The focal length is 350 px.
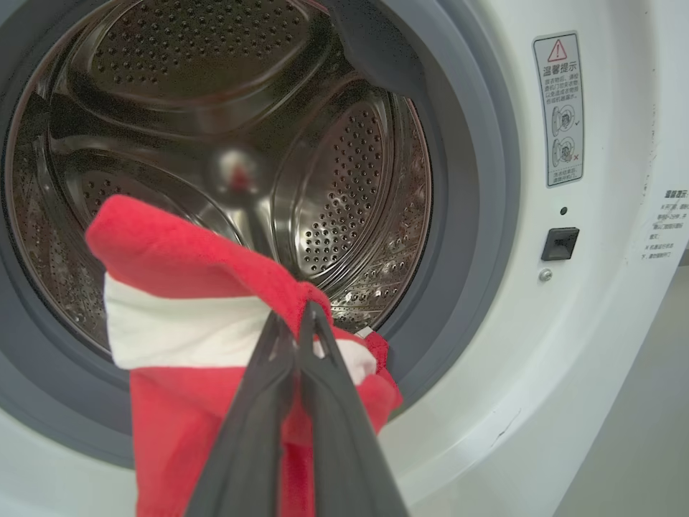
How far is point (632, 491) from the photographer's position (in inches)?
22.40

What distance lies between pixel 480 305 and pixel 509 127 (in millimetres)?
107

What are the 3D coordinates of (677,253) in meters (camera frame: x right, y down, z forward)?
(0.210, -0.004, 0.236)

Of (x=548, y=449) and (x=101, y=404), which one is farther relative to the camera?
(x=548, y=449)

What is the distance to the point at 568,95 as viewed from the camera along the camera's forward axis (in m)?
0.189

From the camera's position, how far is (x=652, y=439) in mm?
665

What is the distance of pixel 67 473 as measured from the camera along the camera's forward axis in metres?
0.207

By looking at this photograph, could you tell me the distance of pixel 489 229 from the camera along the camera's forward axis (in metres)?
0.207

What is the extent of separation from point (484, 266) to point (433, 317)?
0.051m

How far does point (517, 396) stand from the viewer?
0.269m

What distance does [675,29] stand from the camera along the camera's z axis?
6.76 inches

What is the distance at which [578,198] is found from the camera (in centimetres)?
21.9

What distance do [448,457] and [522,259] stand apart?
0.163 metres

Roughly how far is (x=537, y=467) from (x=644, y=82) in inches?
11.52

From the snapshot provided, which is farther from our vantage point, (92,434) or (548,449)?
(548,449)

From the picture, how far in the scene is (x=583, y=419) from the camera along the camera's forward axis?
295mm

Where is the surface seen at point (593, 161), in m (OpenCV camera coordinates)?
(0.142, -0.055, 0.211)

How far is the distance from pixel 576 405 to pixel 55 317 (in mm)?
391

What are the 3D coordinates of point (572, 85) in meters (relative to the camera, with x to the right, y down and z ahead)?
(0.117, -0.089, 0.187)

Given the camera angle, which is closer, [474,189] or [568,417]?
[474,189]
